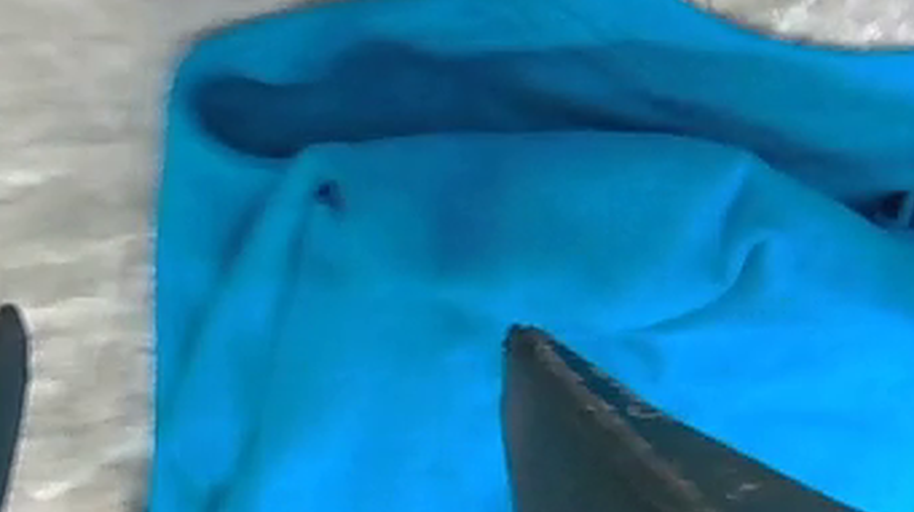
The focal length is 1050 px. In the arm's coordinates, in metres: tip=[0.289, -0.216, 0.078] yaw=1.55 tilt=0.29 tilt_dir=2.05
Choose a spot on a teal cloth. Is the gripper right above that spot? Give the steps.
Teal cloth: at (818, 250)
Spot straight below the gripper: (190, 86)
Error right in the image ≈ 0.119 m
Error up in the image ≈ -0.033 m
Image right, in the arm's axes = (cos(yaw), sin(yaw)) = (cos(1.55), sin(1.55)) = (0.021, 1.000)
Image up, in the arm's axes = (-sin(yaw), cos(yaw)) = (-1.000, 0.021)
Move = error right · image right + error up · image up = 0.119 · (0.021, 1.000) + (-0.033) · (-1.000, 0.021) = (0.035, 0.118) m
Goal = tip + move = (0.289, -0.216) + (0.035, 0.118) = (0.324, -0.098) m
Length of the move = √(0.035² + 0.118²) = 0.123 m
Lined up (within 0.02 m)? 0.123 ≥ 0.02, so no
